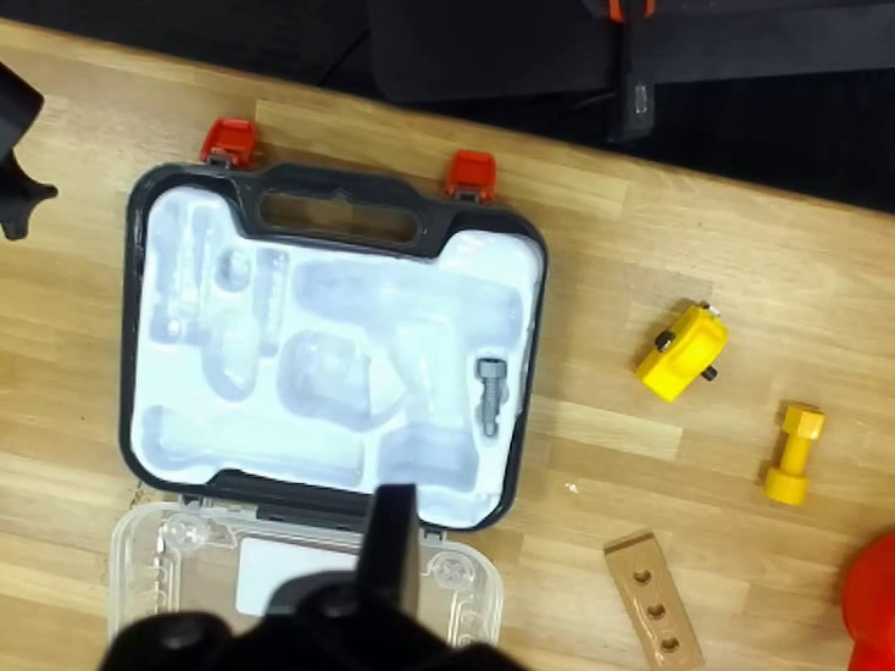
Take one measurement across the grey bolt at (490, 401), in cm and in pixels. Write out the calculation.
Real size: about 5.5 cm
Endpoints: (490, 359), (490, 437)
Size in pixels = 437 - 359 = 78 px
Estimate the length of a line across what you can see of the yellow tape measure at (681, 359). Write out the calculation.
Real size: about 6.6 cm
Endpoints: (649, 390), (722, 321)
Size in pixels = sqrt((722 - 649)^2 + (390 - 321)^2) = 100 px
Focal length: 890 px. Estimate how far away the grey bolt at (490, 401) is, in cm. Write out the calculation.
Depth = focal length * real size / size in pixels = 890 * 5.5 / 78 = 62.8 cm
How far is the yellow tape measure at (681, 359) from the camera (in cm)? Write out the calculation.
Depth = focal length * real size / size in pixels = 890 * 6.6 / 100 = 58.7 cm
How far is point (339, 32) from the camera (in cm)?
130.0
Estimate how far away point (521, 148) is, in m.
0.605
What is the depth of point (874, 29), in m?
0.567
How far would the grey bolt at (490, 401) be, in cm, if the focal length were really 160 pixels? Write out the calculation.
Depth = focal length * real size / size in pixels = 160 * 5.5 / 78 = 11.3 cm
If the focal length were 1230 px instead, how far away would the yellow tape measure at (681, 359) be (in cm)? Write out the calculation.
Depth = focal length * real size / size in pixels = 1230 * 6.6 / 100 = 81.2 cm
